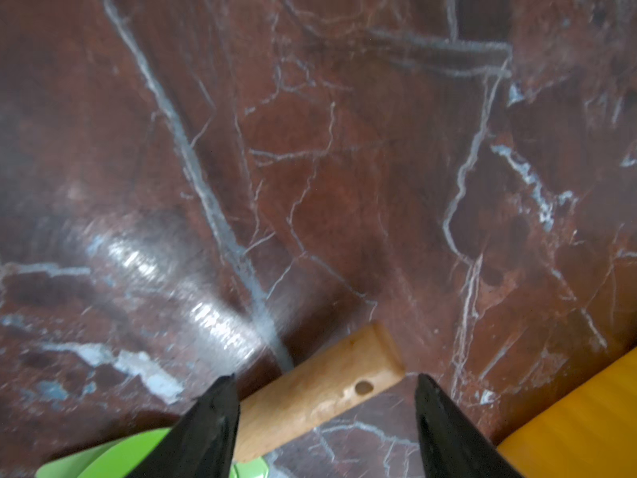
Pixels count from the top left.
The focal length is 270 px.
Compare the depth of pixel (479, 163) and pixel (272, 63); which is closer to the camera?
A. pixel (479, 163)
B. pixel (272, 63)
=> B
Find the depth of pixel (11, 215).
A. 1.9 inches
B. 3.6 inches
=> B
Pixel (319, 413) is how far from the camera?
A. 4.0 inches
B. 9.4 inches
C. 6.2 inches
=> A
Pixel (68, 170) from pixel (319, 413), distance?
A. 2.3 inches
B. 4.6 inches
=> B
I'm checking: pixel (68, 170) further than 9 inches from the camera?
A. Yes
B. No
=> B
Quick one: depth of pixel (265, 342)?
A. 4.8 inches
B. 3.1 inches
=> A
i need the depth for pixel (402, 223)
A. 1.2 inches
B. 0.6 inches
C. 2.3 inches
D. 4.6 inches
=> D
